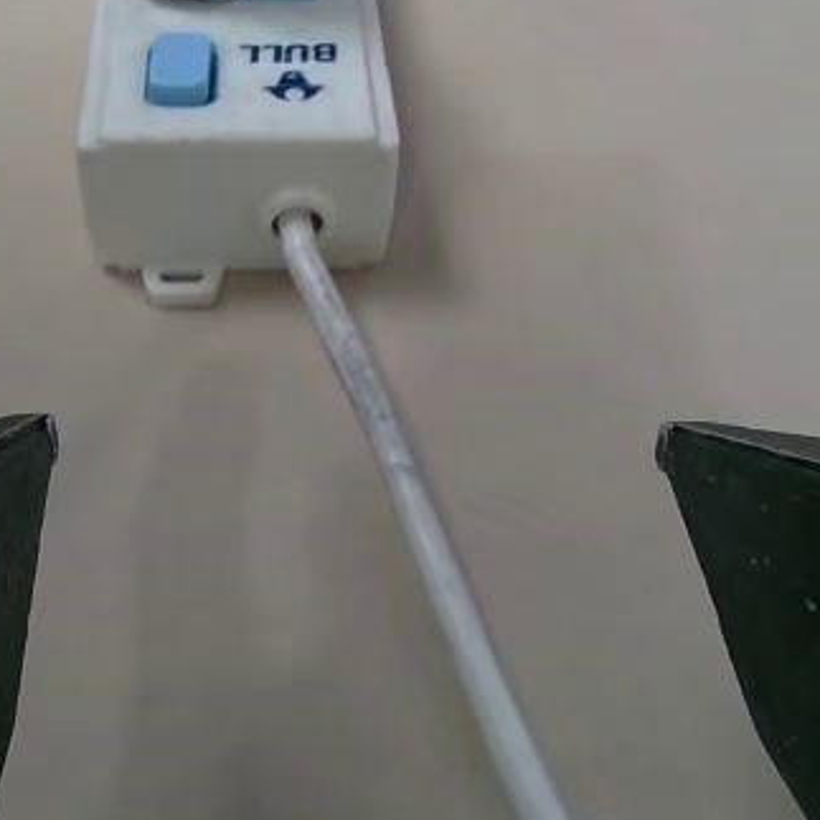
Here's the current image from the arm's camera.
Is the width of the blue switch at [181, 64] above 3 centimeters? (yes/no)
no
